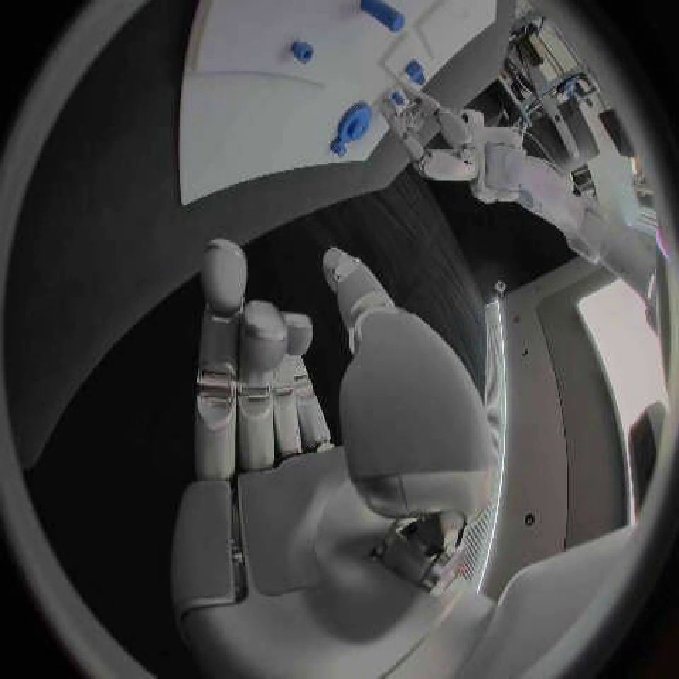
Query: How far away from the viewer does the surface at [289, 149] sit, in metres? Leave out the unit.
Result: 0.200
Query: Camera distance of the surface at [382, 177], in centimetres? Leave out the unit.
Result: 64.4
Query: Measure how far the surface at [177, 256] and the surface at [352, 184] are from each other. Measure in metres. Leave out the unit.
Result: 0.493
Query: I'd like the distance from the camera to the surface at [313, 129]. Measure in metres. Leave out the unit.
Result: 0.193
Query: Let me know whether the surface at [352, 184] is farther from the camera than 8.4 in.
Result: Yes.
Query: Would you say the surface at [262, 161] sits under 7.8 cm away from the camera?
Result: No.
